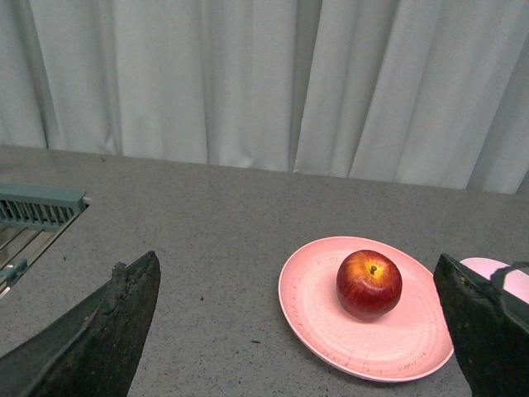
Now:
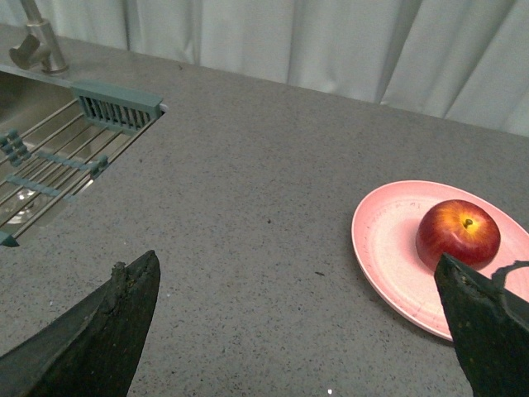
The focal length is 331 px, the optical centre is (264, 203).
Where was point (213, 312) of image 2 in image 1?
out of view
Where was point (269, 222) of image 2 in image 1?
[201, 299]
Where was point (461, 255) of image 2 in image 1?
[373, 299]
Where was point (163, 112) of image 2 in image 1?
[87, 205]
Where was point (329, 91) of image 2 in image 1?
[246, 166]
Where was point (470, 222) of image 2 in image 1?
[375, 268]
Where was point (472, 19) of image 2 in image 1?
[349, 99]
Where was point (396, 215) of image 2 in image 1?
[318, 271]
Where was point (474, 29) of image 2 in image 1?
[352, 106]
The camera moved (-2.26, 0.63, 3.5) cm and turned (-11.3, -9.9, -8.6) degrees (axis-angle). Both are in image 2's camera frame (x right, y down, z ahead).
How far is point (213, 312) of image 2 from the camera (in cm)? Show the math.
Same point in image 1: out of view, so can't triangulate
Estimated depth ≈ 33.7 cm
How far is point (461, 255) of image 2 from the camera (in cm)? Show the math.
Same point in image 1: (373, 299)
Lens distortion: small
Without the rotation = (373, 299) rotated by (11.3, 9.9, 8.6) degrees = (423, 255)
Shift in x = 423 - 461 = -38 px
Pixels from centre = 423 - 264 = 159 px
Depth = (focal length × move right - pixels from centre × move ahead) / shift = (331 × (-2.26) - 159 × 3.5) / (-38) = (-748.06 - 556.5) / (-38) = -1304.56 / (-38) = 34.3 cm
